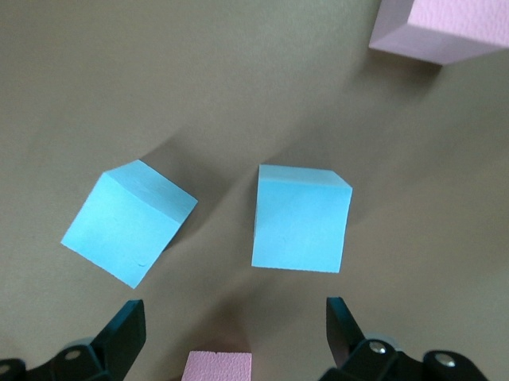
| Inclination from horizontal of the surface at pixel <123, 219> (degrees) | 1 |
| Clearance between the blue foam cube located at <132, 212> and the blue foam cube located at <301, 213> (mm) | 48 |
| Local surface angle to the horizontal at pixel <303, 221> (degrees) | 1 |
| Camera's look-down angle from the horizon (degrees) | 76 |
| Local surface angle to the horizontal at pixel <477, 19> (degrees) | 2 |
